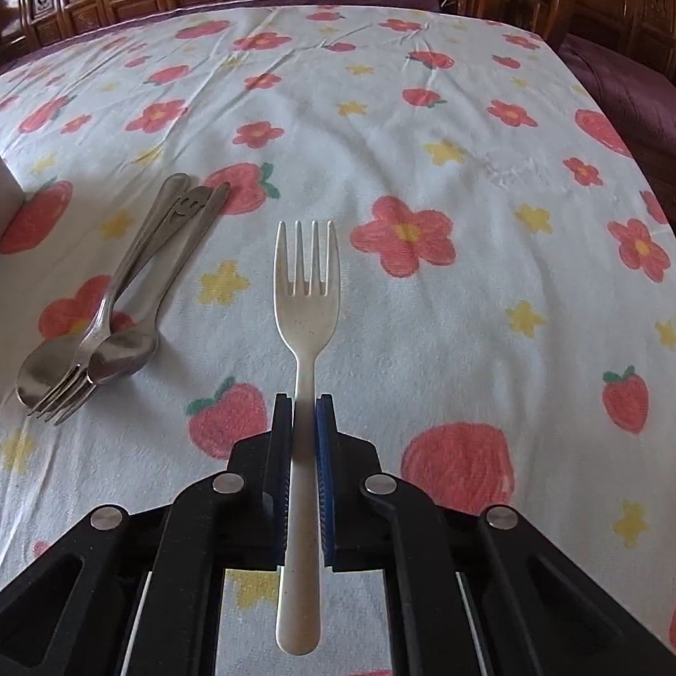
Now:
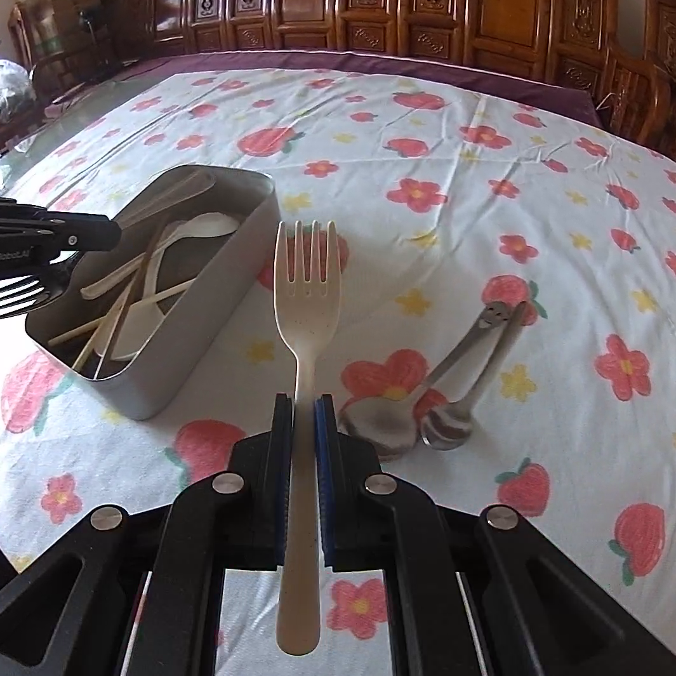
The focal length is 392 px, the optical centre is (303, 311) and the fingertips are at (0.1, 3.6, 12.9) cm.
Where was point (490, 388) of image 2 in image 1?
[183, 297]
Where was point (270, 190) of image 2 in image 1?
out of view
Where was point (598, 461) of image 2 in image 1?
[356, 367]
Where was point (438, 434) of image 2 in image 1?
[82, 368]
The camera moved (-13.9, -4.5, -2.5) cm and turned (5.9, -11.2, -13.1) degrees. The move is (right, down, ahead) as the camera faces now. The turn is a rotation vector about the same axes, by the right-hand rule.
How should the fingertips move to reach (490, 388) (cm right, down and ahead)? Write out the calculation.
Same point in image 1: (183, 297)
Lens distortion: too large to triangulate
Estimated depth: about 22.3 cm
Right of the camera: about 11.8 cm
Down from the camera: about 4.8 cm
Offset = (right, down, depth) - fingertips = (11.8, 4.8, 22.3) - (0.1, 3.6, 12.9) = (11.7, 1.2, 9.4) cm
Between the fingers? no
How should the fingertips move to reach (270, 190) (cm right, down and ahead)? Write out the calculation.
Same point in image 1: out of view, so can't triangulate
Estimated depth: about 30.3 cm
Right of the camera: about -2.7 cm
Down from the camera: about -9.8 cm
Offset = (right, down, depth) - fingertips = (-2.7, -9.8, 30.3) - (0.1, 3.6, 12.9) = (-2.8, -13.4, 17.4) cm
Between the fingers? no
